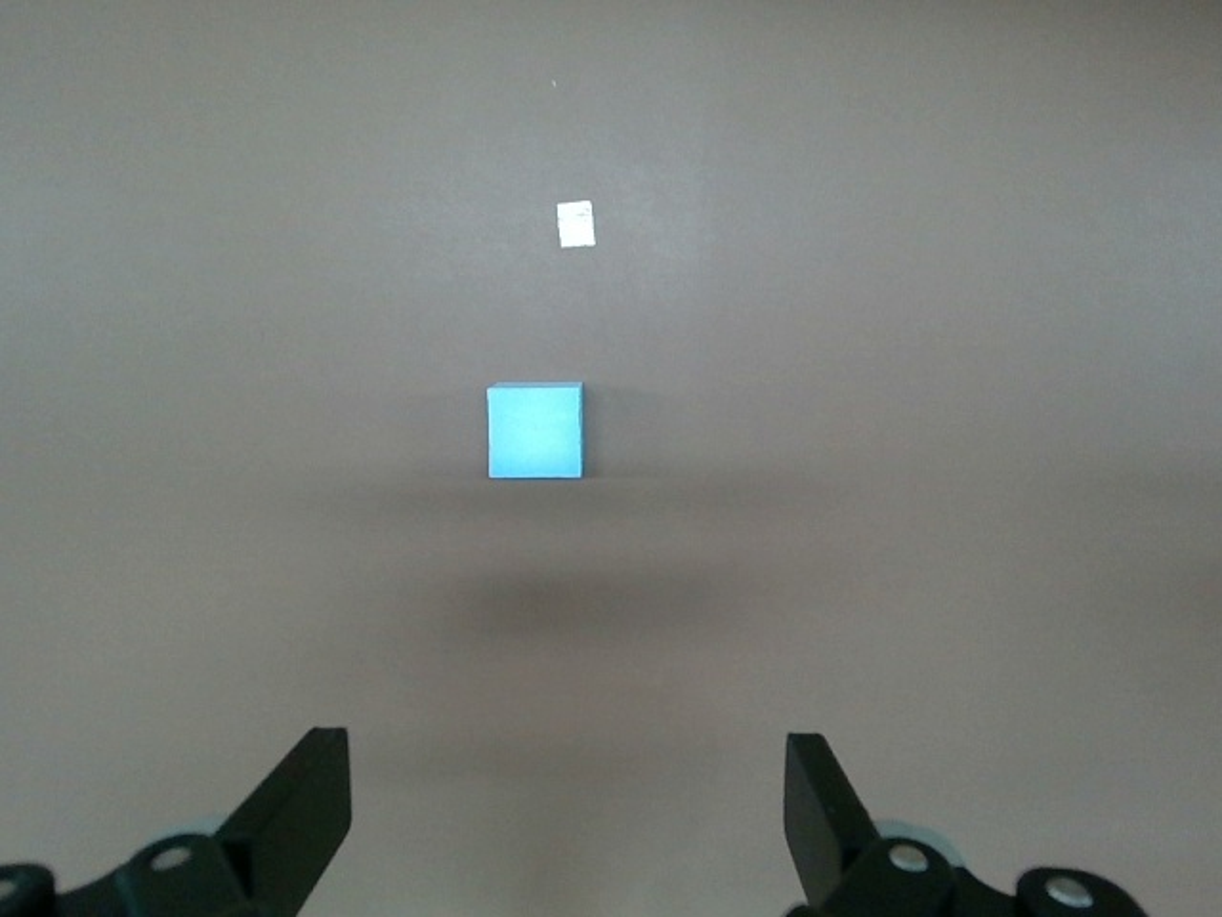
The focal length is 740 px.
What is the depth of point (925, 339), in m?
0.541
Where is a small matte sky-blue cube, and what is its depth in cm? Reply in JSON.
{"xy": [531, 415], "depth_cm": 50.0}
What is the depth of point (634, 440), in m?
0.552
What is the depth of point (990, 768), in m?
0.611
